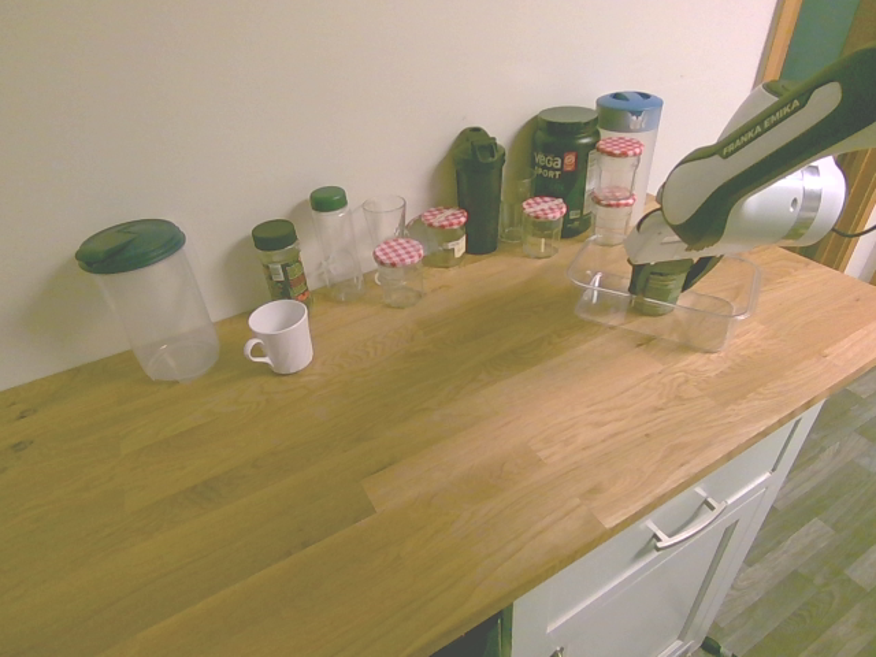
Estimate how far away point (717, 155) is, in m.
0.513
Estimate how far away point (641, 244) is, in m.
0.713
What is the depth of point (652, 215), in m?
0.689
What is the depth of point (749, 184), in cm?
48.1
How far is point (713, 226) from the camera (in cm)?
53.7
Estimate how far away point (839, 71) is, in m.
0.399
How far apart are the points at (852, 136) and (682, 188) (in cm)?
15.9
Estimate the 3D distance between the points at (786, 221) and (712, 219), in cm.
8.0
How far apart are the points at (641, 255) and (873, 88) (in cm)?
36.2
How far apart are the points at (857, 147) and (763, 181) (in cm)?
7.1
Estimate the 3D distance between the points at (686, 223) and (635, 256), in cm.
18.0
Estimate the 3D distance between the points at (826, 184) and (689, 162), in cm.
13.1
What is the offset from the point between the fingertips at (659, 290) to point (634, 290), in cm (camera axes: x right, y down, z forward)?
-4.7, 0.1, -2.0
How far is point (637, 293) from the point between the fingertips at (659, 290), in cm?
5.3
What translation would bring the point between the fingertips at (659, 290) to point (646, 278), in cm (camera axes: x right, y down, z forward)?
-4.2, -1.4, -5.7
